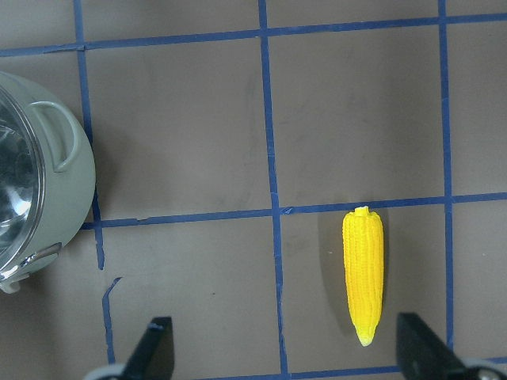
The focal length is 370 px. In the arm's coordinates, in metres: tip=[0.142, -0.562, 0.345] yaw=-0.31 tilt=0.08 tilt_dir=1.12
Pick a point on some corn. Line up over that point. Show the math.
Corn: at (363, 235)
Where the gripper would land: (263, 227)
Gap right in the image ≈ 0.123 m
Gap up in the image ≈ -0.007 m
Image right, in the arm's axes = (cos(yaw), sin(yaw)) = (cos(-0.31), sin(-0.31)) = (0.952, -0.305)
Image up, in the arm's axes = (-sin(yaw), cos(yaw)) = (0.305, 0.952)
Move = gap right * image right + gap up * image up = 0.123 * (0.952, -0.305) + (-0.007) * (0.305, 0.952) = (0.115, -0.044) m
Target = tip + move = (0.142, -0.562) + (0.115, -0.044) = (0.257, -0.606) m
Length of the move = sqrt(0.115^2 + (-0.044)^2) = 0.123 m
Lined up before moving (within 0.02 m)? 0.123 >= 0.02, so no
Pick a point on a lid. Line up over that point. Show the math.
Lid: at (20, 157)
Where the gripper would land: (263, 227)
Gap right in the image ≈ -0.302 m
Gap up in the image ≈ 0.100 m
Image right, in the arm's axes = (cos(yaw), sin(yaw)) = (cos(-0.31), sin(-0.31)) = (0.952, -0.305)
Image up, in the arm's axes = (-sin(yaw), cos(yaw)) = (0.305, 0.952)
Move = gap right * image right + gap up * image up = -0.302 * (0.952, -0.305) + 0.100 * (0.305, 0.952) = (-0.257, 0.187) m
Target = tip + move = (0.142, -0.562) + (-0.257, 0.187) = (-0.115, -0.375) m
Length of the move = sqrt((-0.257)^2 + 0.187^2) = 0.318 m
Lined up before moving (within 0.02 m)? 0.318 >= 0.02, so no
